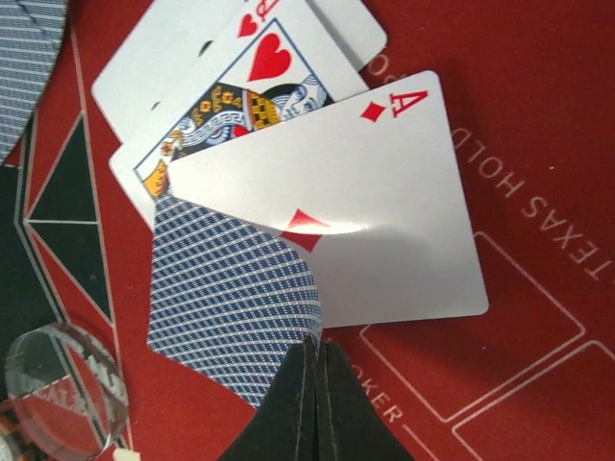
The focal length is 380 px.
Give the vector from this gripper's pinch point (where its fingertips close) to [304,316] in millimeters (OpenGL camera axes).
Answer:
(-3, 9, -14)

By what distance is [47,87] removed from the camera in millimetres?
139

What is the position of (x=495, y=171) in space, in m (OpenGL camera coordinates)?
(0.047, 0.015, -0.092)

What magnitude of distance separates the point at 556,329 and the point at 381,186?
0.185 ft

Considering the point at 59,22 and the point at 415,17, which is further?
the point at 59,22

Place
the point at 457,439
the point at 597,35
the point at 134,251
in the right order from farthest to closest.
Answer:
the point at 134,251, the point at 457,439, the point at 597,35

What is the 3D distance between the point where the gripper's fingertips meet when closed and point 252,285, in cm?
3.2

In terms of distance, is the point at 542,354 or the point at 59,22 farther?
the point at 59,22

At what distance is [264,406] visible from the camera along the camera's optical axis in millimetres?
62

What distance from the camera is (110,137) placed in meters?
0.132

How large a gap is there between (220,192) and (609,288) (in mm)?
103

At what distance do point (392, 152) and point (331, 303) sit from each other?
45 millimetres

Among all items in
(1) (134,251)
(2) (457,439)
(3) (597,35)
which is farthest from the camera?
(1) (134,251)

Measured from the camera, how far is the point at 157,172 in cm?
12.2

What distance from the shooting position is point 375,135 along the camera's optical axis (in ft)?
0.306

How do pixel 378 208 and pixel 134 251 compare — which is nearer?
pixel 378 208

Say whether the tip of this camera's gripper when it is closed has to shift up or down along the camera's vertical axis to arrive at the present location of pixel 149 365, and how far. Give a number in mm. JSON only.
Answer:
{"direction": "down", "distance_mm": 19}

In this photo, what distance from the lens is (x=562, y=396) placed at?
0.095 metres

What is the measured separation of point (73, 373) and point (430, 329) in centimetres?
14.3

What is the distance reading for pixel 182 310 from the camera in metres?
0.130

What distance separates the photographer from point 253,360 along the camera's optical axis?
120mm

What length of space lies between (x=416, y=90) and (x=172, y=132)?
2.90 inches

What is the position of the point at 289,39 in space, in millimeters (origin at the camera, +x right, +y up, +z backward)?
(-4, 51, -100)

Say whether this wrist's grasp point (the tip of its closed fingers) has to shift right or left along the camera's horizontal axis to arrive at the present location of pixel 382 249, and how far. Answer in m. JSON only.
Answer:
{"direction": "right", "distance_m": 0.018}

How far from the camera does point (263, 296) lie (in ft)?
0.376

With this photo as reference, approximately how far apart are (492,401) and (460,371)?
0.011 metres

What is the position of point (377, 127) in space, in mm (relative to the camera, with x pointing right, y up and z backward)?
(18, 26, -93)
